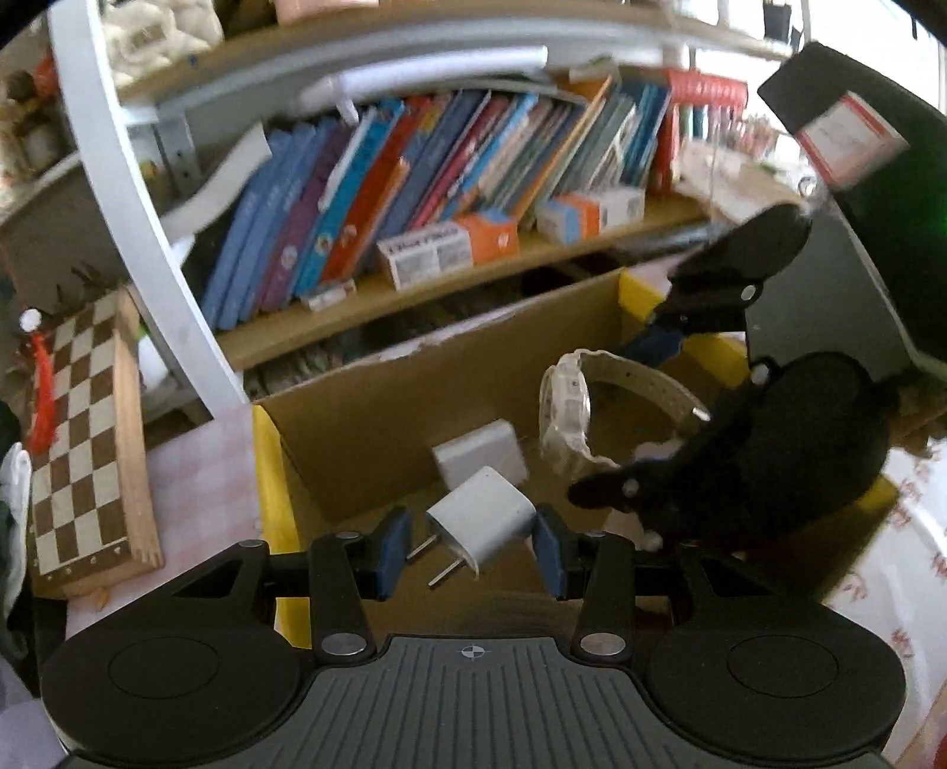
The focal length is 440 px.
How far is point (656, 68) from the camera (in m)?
0.49
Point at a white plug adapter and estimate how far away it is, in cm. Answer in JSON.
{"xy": [482, 521], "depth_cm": 13.7}
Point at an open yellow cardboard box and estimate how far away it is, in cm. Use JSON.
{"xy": [269, 474], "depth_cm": 18.3}
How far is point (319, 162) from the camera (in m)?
0.38
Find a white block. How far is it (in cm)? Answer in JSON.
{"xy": [479, 453], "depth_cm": 27.1}
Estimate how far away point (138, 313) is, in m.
0.36
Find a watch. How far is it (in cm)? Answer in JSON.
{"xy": [564, 414], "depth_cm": 17.9}
